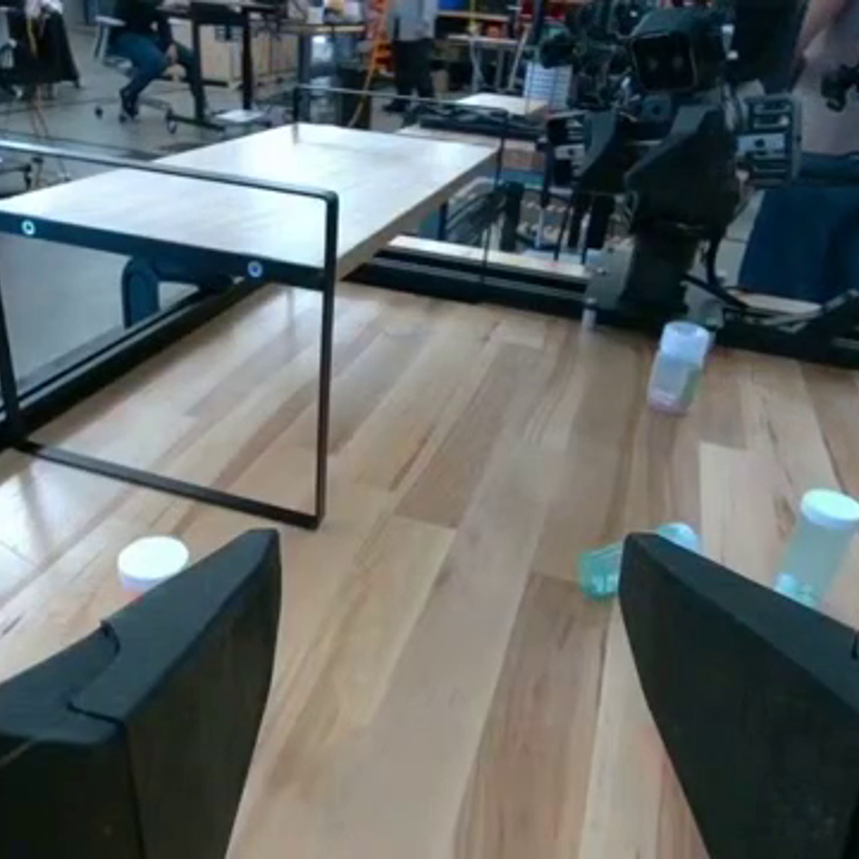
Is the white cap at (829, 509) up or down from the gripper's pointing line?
down
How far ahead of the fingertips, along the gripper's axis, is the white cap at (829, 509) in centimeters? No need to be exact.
23 cm
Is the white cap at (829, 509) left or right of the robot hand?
right
